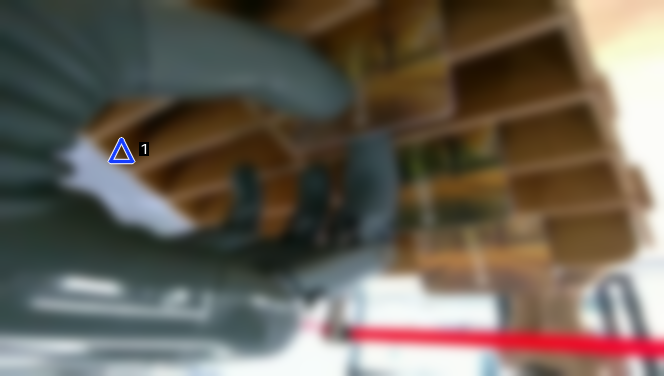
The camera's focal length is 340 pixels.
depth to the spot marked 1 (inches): 7.5
